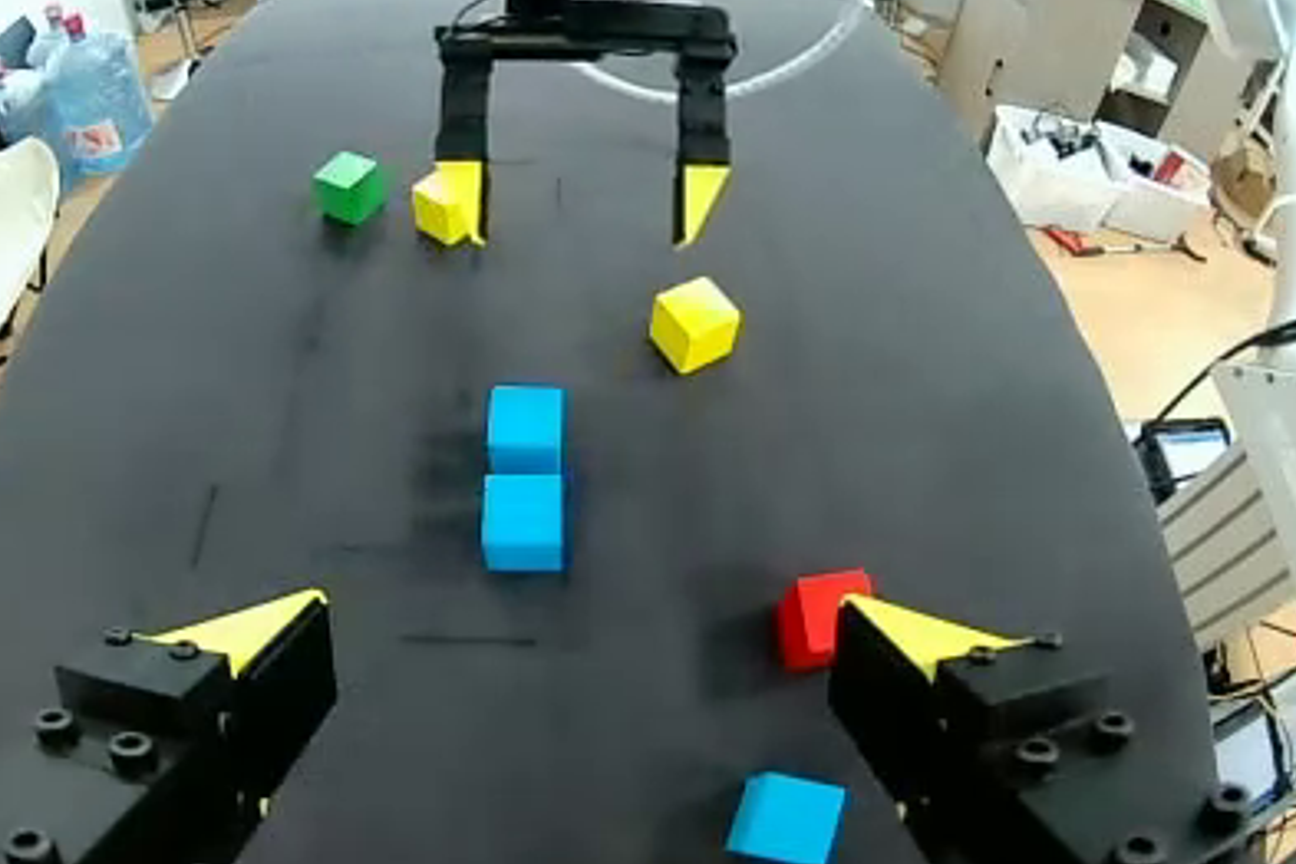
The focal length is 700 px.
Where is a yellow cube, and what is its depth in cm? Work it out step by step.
Location: (690, 318)
Edges: (657, 342), (733, 304)
Span in pixels = sqrt((733 - 657)**2 + (342 - 304)**2) = 85 px
Real span ~ 4.1 cm
Depth = focal length * real span / span in pixels = 700 * 4.1 / 85 = 33.8 cm
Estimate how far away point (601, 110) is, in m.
0.487
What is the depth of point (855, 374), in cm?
34.3
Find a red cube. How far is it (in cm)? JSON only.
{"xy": [806, 618], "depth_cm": 23.3}
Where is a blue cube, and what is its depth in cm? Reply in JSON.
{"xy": [786, 822], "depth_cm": 18.6}
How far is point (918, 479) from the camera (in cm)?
30.5
